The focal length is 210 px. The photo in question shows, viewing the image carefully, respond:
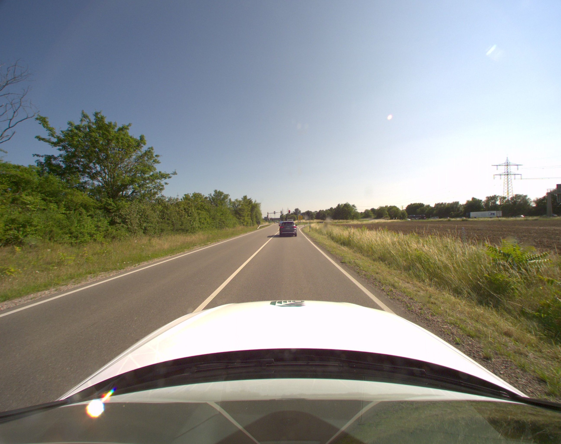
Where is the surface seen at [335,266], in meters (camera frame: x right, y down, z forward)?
(1.72, 1.53, 7.10)

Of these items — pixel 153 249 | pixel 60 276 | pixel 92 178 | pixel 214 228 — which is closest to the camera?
pixel 60 276

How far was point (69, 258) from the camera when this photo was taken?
7.42 m

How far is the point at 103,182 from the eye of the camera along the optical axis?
1266 cm

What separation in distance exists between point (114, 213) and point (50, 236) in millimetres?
3521

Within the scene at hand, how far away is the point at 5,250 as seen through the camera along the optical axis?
6.98 m

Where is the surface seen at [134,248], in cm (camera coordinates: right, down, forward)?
(-757, 139, 1060)

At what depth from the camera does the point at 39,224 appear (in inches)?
312

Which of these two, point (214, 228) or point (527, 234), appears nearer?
point (527, 234)

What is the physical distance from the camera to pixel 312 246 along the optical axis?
12.9 m

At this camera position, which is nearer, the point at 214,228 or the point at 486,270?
the point at 486,270

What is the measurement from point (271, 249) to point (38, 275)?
27.5 feet

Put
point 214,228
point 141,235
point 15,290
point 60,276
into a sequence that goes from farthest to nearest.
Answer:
point 214,228, point 141,235, point 60,276, point 15,290

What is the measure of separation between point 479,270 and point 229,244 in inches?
502

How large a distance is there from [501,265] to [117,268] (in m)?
11.5

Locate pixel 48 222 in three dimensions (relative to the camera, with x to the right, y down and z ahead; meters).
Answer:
(-9.58, 0.05, 8.52)

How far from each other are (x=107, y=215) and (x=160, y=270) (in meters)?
7.87

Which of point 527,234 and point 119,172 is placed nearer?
point 119,172

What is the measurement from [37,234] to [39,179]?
336 cm

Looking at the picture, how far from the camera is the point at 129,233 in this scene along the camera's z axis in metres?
11.9

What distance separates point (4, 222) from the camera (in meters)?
6.85

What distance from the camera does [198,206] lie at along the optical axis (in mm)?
21857

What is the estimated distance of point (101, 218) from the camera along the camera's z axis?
35.1ft
